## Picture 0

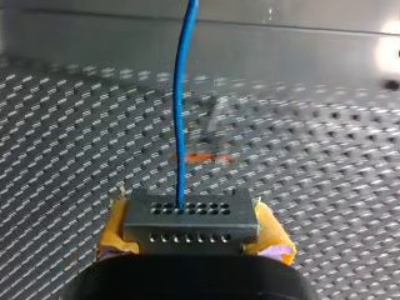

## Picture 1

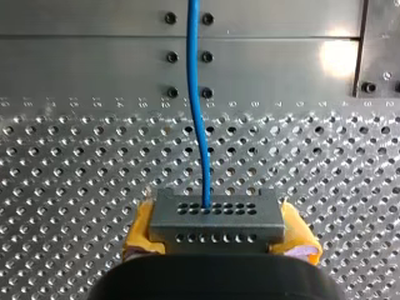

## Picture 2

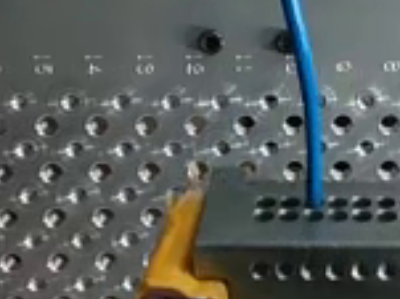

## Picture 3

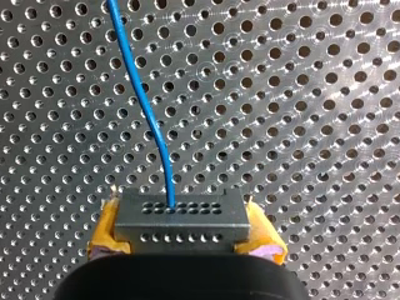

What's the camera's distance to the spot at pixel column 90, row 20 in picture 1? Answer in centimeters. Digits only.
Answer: 31.7
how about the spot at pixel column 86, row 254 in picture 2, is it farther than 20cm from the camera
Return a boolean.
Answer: True
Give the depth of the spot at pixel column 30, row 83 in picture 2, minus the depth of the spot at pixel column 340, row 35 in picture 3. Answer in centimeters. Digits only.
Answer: 6.2
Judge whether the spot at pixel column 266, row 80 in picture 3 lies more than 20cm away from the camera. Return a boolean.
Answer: True
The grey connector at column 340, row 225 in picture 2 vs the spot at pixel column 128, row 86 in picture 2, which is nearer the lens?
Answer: grey connector at column 340, row 225 in picture 2
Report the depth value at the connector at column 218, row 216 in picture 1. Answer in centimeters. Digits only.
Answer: 11.5
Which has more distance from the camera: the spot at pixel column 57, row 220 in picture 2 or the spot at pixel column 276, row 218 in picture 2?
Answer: spot at pixel column 57, row 220 in picture 2
